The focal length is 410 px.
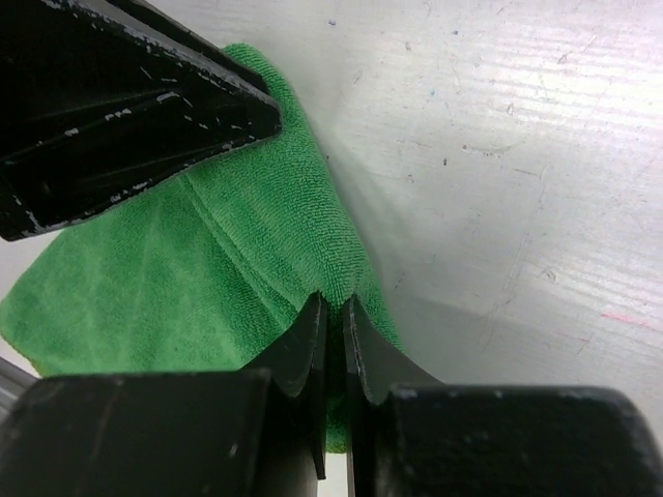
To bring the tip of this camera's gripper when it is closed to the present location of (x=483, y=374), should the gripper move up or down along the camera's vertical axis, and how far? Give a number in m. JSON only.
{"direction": "down", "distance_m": 0.029}

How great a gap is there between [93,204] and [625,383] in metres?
0.18

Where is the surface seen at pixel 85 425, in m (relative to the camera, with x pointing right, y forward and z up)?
(-0.020, 0.031, -0.013)

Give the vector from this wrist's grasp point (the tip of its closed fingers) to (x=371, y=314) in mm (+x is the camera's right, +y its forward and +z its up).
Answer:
(13, 3, -4)

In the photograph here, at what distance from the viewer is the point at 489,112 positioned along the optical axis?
136 millimetres

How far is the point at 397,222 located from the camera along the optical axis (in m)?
0.16

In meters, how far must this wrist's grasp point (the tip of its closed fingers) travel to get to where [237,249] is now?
0.05

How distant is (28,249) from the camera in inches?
10.02

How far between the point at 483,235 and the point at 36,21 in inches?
5.49

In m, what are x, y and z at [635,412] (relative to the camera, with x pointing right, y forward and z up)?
(0.024, 0.032, -0.013)

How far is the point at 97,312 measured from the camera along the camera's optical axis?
209 millimetres

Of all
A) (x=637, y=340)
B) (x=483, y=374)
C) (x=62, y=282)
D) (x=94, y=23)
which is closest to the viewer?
(x=94, y=23)

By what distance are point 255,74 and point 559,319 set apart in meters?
0.14

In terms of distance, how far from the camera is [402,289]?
0.16 meters

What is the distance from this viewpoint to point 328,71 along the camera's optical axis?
154 millimetres

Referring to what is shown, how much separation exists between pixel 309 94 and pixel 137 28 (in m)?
0.07

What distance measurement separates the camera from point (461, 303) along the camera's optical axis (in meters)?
0.16

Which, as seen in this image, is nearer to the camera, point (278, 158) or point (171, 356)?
point (278, 158)

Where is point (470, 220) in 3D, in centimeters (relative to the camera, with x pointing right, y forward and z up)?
(4.7, 14.7, 1.3)

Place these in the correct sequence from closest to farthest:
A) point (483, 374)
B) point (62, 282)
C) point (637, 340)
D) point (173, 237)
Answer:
1. point (637, 340)
2. point (483, 374)
3. point (173, 237)
4. point (62, 282)

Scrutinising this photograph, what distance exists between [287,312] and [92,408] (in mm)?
126

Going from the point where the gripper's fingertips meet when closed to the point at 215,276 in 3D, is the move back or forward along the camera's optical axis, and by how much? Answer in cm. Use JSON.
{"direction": "forward", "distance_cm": 2.5}

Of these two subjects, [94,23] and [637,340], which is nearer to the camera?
[94,23]

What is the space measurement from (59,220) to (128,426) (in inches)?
4.09

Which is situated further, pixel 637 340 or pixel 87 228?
pixel 87 228

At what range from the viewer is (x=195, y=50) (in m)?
0.13

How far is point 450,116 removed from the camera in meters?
0.14
